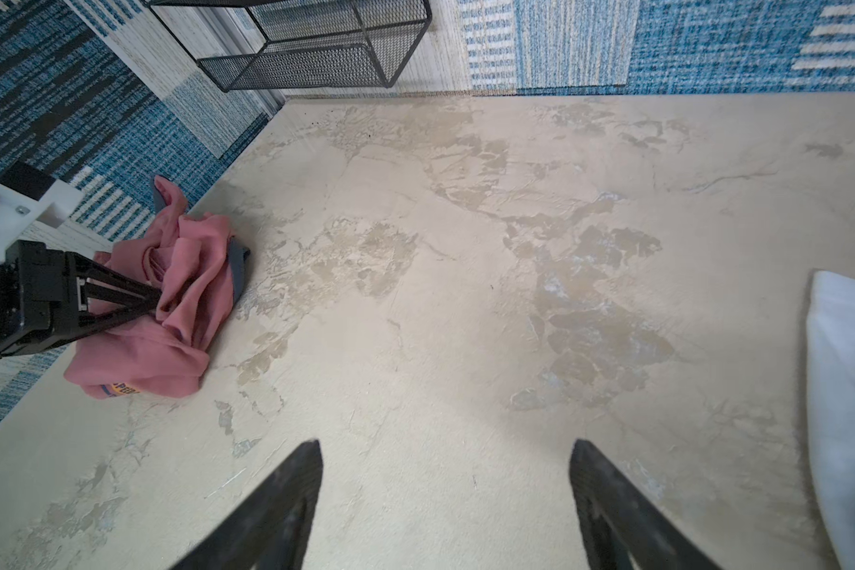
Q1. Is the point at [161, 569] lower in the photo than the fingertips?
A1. Yes.

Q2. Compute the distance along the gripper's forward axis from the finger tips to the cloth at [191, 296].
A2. 21.9 centimetres in the pointing direction.

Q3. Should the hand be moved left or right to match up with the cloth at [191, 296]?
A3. Left, judging by the image.

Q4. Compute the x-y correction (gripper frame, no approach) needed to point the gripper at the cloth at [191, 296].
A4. The gripper should go 24.8 centimetres to the left and 6.9 centimetres down.

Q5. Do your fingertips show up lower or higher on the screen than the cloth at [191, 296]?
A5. In the picture, the fingertips appear lower than the cloth at [191, 296].

